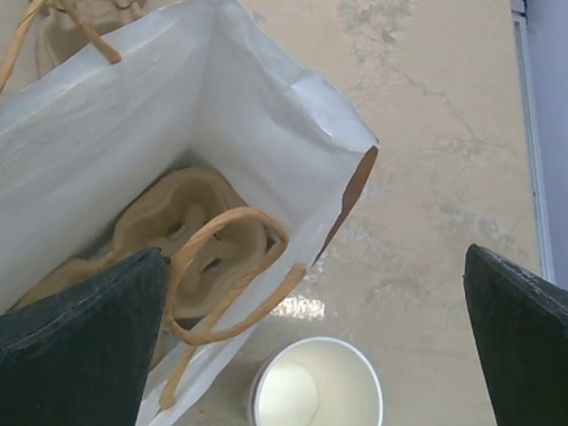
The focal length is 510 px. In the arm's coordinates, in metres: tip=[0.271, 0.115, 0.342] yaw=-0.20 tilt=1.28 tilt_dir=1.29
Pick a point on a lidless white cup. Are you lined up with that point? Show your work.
Lidless white cup: at (315, 404)
Where the gripper would land if lowered vertically: (216, 356)
Gap right in the image ≈ 0.084 m
Gap up in the image ≈ -0.038 m
Image right, in the arm's axes = (cos(yaw), sin(yaw)) = (cos(-0.20), sin(-0.20)) = (0.980, -0.199)
Image up, in the arm's axes = (-sin(yaw), cos(yaw)) = (0.199, 0.980)
Move = gap right × image right + gap up × image up = 0.084 × (0.980, -0.199) + (-0.038) × (0.199, 0.980) = (0.075, -0.054) m
New position = tip + move = (0.271, 0.115) + (0.075, -0.054) = (0.346, 0.061) m
Length of the move = √(0.075² + (-0.054)²) = 0.092 m
Lined up (within 0.02 m)? 0.092 ≥ 0.02, so no
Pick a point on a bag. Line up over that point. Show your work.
Bag: at (29, 185)
Where the gripper would land if lowered vertically: (216, 356)
Gap right in the image ≈ -0.114 m
Gap up in the image ≈ 0.059 m
Image right, in the arm's axes = (cos(yaw), sin(yaw)) = (cos(-0.20), sin(-0.20)) = (0.980, -0.199)
Image up, in the arm's axes = (-sin(yaw), cos(yaw)) = (0.199, 0.980)
Move = gap right × image right + gap up × image up = -0.114 × (0.980, -0.199) + 0.059 × (0.199, 0.980) = (-0.100, 0.081) m
New position = tip + move = (0.271, 0.115) + (-0.100, 0.081) = (0.171, 0.196) m
Length of the move = √((-0.100)² + 0.081²) = 0.129 m
Lined up before moving (within 0.02 m)? 0.129 ≥ 0.02, so no
